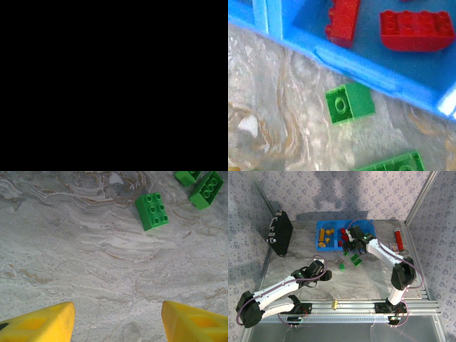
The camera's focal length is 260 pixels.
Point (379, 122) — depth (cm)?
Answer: approx. 24.9 cm
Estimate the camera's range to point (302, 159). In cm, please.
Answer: approx. 25.1 cm
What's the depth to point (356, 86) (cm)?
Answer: approx. 23.2 cm
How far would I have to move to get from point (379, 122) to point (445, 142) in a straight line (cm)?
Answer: approx. 6.5 cm
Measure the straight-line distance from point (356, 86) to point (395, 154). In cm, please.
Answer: approx. 7.6 cm
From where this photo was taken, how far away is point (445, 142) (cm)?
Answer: approx. 24.3 cm
